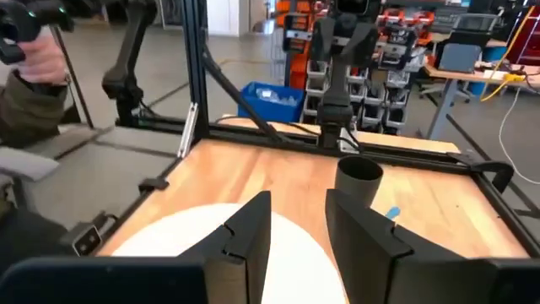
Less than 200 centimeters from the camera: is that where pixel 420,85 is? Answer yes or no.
no
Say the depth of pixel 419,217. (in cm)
54 centimeters from the camera.
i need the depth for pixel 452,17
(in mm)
Looks like 3105 millimeters.
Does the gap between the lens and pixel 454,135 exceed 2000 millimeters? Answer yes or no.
yes
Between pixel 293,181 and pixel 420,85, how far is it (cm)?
They're about 380 centimeters apart.
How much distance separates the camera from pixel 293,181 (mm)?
Close to 629 millimeters.
